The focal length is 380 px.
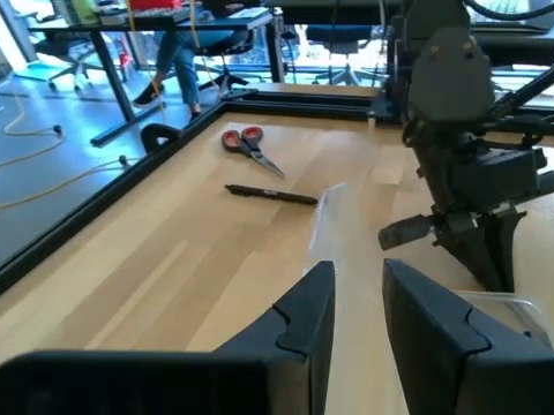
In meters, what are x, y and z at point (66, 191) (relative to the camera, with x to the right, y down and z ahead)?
(-1.453, -0.107, 2.740)

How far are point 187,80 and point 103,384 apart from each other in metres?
3.37

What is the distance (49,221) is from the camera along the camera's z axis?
2.45 m

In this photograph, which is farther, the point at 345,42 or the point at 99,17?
the point at 345,42

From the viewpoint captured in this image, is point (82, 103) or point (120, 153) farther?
point (82, 103)

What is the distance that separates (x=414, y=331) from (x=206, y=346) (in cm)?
30.9

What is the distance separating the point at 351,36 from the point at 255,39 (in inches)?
38.63

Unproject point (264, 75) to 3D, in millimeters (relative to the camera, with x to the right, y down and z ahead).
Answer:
(-103, -1228, 3513)

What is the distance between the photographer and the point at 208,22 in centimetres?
215.8

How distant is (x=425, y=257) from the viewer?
39.7 cm

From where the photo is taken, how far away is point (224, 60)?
137.98 inches

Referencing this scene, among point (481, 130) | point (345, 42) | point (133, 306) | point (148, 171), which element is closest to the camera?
point (481, 130)

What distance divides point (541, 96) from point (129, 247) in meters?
0.74

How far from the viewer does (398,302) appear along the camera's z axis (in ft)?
0.28

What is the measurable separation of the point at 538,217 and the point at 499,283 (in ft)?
0.50

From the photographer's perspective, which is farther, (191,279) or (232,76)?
(232,76)

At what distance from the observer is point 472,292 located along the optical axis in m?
0.35

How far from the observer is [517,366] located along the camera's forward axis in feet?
0.13

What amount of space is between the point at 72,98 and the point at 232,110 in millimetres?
4440

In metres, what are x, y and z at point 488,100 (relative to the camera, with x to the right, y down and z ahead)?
(0.165, -0.083, 0.276)

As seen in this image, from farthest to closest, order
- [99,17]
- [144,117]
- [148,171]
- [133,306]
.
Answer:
[144,117] > [99,17] > [148,171] > [133,306]

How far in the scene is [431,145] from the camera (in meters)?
0.31

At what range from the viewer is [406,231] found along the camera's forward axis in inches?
14.18
